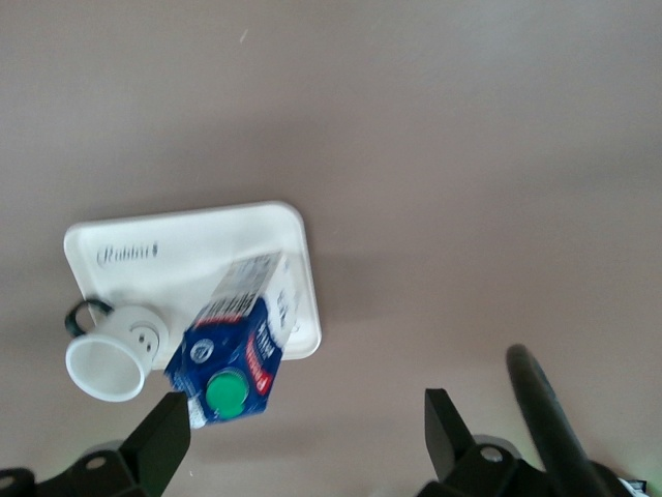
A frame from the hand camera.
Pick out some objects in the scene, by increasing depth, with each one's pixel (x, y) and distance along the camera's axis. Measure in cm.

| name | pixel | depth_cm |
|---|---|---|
| blue milk carton | [227, 362] | 33.0 |
| white mug | [112, 361] | 51.3 |
| white tray | [171, 263] | 52.0 |

